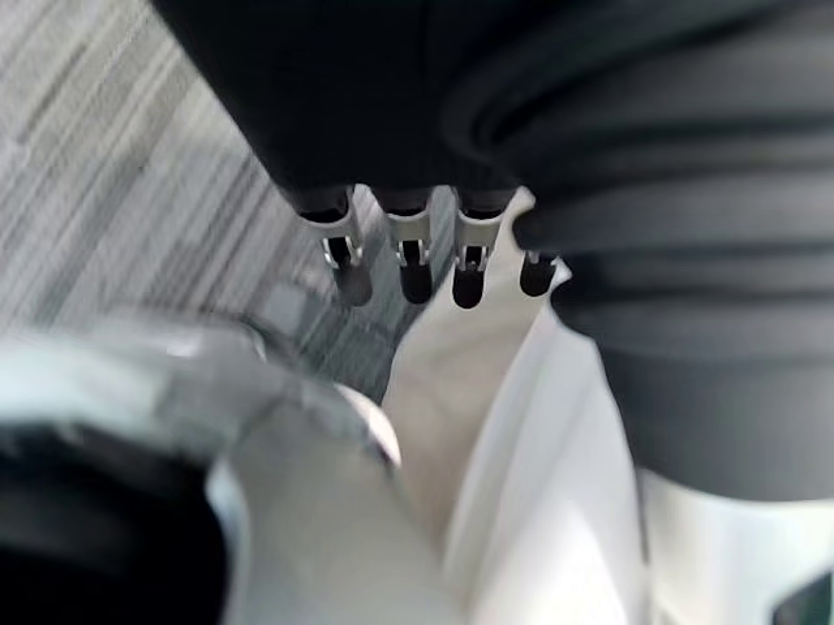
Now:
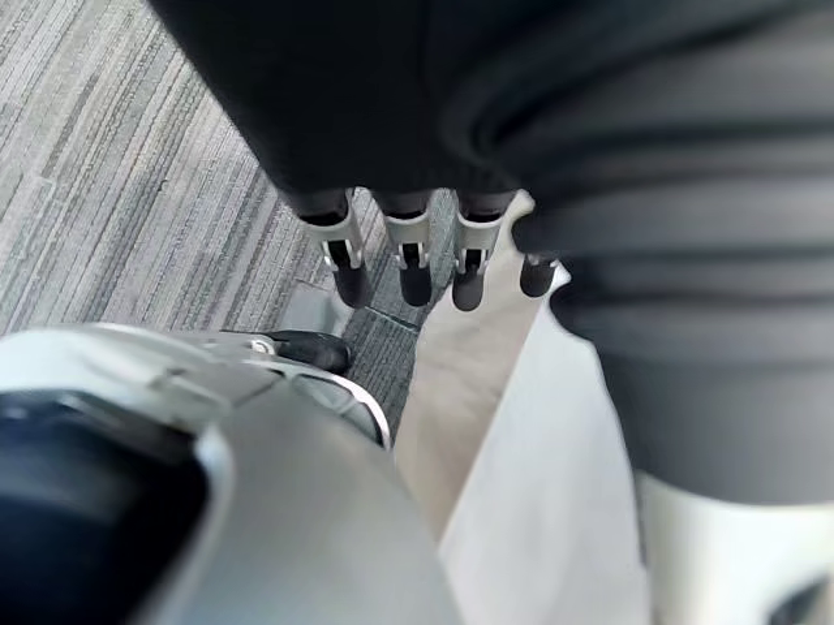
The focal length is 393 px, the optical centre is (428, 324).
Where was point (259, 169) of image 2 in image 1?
[249, 158]
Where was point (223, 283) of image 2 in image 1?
[199, 272]
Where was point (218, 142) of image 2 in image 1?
[206, 126]
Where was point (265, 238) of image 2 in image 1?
[247, 229]
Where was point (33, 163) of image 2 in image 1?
[9, 129]
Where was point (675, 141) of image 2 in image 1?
on the gripper
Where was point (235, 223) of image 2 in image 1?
[217, 210]
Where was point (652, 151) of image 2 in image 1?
on the gripper
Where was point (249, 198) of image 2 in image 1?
[235, 186]
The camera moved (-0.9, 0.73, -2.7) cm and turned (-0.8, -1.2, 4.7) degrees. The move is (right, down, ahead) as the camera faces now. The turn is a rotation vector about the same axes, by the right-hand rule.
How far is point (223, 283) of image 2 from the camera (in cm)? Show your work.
In image 1: (199, 272)
Lens distortion: small
Without the rotation = (199, 272) rotated by (0.8, 1.2, -4.7) degrees = (206, 285)
Parallax in x = 206 − 223 = -17 px
Pixels from centre = 206 − 428 = -222 px
Depth = (focal length × move right − pixels from centre × move ahead) ÷ parallax = (393 × (-0.9) − (-222) × (-2.7)) ÷ (-17) = (-353.7 − 599.4) ÷ (-17) = -953.1 ÷ (-17) = 56.1 cm
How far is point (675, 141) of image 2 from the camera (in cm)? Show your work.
In image 1: it moves with the camera, so can't triangulate
Estimated depth ≈ 5.0 cm
